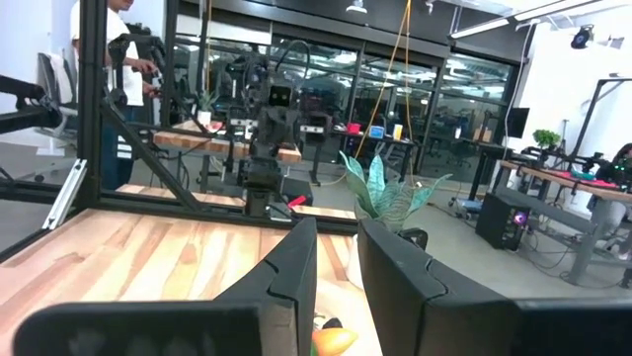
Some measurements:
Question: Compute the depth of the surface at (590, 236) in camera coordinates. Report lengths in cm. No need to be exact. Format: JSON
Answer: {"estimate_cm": 256}

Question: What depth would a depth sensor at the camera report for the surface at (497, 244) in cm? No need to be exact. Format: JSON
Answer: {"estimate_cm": 312}

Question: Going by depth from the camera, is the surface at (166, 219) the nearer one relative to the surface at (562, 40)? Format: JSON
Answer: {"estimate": true}

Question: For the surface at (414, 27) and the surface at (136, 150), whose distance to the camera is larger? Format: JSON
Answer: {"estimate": "surface at (414, 27)"}

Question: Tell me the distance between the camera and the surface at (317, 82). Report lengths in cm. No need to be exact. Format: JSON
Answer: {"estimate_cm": 428}

